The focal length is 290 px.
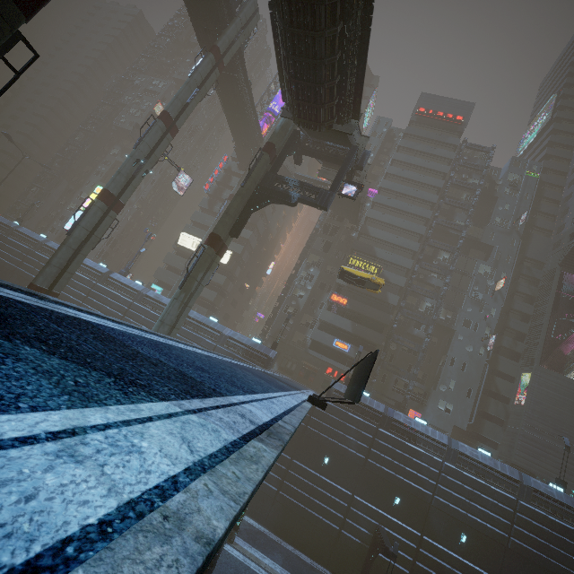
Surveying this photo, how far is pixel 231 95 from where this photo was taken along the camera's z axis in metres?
38.1

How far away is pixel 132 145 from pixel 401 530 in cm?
7784

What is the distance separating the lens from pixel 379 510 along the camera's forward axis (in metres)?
24.7

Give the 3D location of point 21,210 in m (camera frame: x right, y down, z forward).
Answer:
(-52.93, -15.26, 57.12)

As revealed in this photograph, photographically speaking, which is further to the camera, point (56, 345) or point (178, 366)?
point (178, 366)

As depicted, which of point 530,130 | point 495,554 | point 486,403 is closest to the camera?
point 495,554

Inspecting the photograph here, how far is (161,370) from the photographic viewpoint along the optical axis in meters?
3.88

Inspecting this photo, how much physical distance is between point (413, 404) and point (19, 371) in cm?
4356

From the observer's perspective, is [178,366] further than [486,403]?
No

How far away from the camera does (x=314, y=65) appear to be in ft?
52.0

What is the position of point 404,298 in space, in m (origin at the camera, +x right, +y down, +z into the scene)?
(16.86, 1.61, 41.34)

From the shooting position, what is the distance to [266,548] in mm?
22672

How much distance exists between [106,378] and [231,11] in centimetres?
3959

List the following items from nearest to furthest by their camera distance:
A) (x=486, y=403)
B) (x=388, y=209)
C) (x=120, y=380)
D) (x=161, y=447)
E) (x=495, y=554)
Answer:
(x=161, y=447) → (x=120, y=380) → (x=495, y=554) → (x=486, y=403) → (x=388, y=209)

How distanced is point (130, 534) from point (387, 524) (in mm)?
31473

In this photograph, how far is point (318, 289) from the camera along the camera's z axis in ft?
148

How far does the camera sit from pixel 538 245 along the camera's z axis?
44.8 m

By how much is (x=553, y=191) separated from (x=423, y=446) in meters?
48.7

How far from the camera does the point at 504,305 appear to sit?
44188 millimetres

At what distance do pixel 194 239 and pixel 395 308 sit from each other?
34.5 m

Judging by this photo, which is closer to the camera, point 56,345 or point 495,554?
point 56,345

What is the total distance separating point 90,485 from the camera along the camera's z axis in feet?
3.84

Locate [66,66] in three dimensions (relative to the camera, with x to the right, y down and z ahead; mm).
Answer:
(-57923, -57923, 75500)
